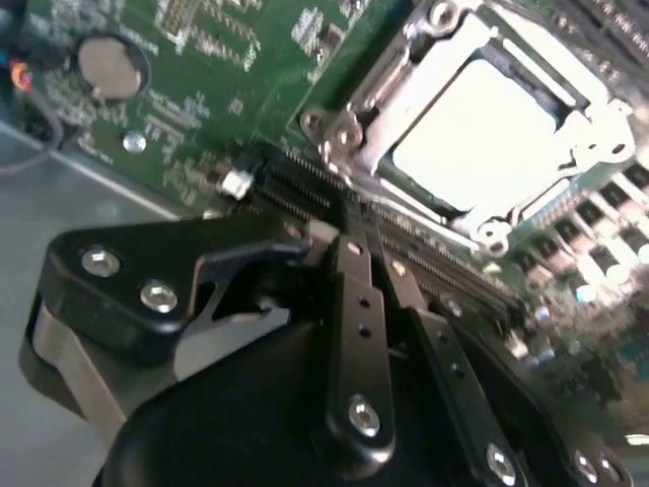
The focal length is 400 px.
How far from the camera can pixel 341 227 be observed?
0.14 m

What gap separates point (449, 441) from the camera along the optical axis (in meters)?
0.07

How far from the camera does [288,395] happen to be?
6.8cm

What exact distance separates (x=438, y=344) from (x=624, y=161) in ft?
0.37

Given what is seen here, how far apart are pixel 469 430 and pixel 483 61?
0.10 m

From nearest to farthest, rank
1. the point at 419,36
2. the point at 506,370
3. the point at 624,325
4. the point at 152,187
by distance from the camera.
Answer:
1. the point at 506,370
2. the point at 419,36
3. the point at 152,187
4. the point at 624,325

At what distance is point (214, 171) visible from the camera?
0.522ft

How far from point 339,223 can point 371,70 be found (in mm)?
51

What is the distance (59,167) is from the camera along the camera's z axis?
14.9cm

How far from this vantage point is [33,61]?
124mm

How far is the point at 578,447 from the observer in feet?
0.26

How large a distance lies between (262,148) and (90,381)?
0.10 meters

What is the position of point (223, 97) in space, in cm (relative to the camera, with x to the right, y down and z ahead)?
(-3.5, -5.1, 14.1)

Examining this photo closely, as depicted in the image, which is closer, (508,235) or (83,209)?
(83,209)

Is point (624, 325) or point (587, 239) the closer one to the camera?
point (587, 239)

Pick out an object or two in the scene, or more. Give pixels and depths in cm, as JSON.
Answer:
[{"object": "cpu cover", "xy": [377, 107], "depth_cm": 13.3}]

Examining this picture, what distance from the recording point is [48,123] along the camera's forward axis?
0.15 metres

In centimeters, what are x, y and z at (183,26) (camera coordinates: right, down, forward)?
(-4.5, -6.9, 12.8)
